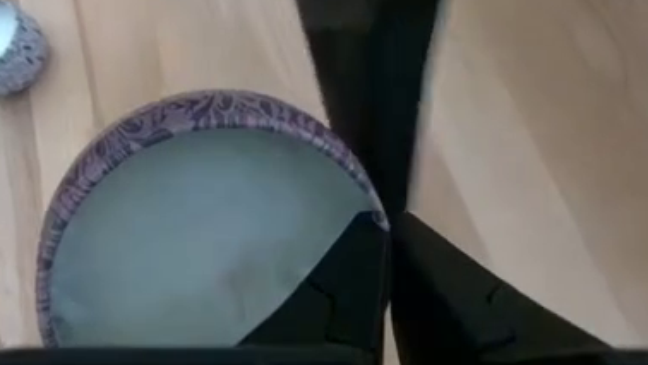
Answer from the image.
From where the camera is, is the point at (54,275) the more distant one compared to the point at (424,170)? Answer in JSON.
Answer:
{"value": false}
How far apart are the point at (546,50) and the point at (114,215) in real space, point to point (centimeters)? Answer in JSON.
Answer:
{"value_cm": 27.7}
At what distance from the camera does the point at (559,50) appear (centimeters)? Answer in JSON.
Answer:
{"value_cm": 30.5}
Which is farther from the spot the photo was taken from, the point at (628,143) or the point at (31,215)? Answer in JSON.
Answer:
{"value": "point at (31,215)"}
depth from camera for the point at (114,215)
In centimeters, please. Answer in JSON.
Answer:
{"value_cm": 9.6}
How far off is the point at (546,50) from whoever took this picture (centimeters)? Answer in JSON.
Answer:
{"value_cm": 30.7}
